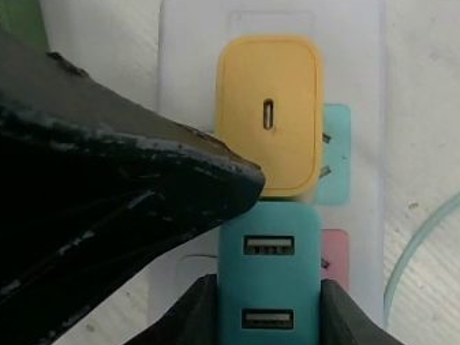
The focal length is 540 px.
estimated width of the yellow plug at column 270, row 89 = 3 centimeters.
the yellow plug at column 270, row 89 maximum length = 4 centimeters.
